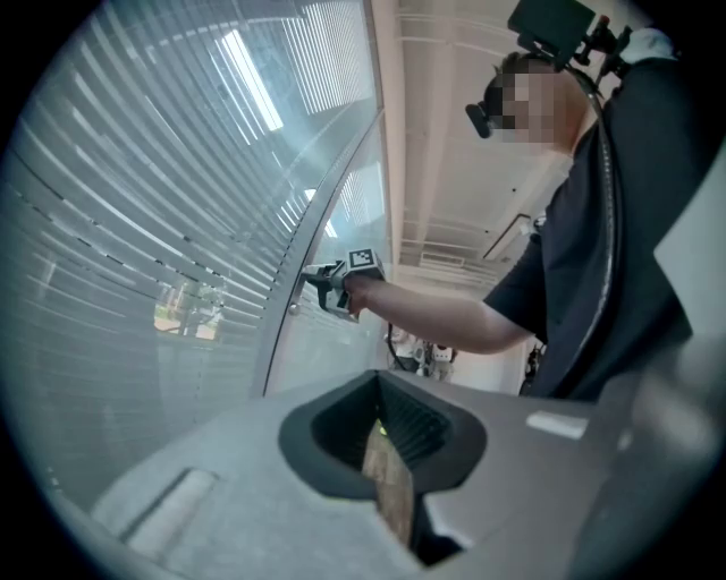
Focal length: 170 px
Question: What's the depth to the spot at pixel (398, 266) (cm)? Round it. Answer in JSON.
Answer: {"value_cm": 386}

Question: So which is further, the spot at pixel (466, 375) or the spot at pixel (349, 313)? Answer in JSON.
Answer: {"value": "spot at pixel (466, 375)"}

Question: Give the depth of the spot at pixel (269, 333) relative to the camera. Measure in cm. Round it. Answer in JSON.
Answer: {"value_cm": 36}

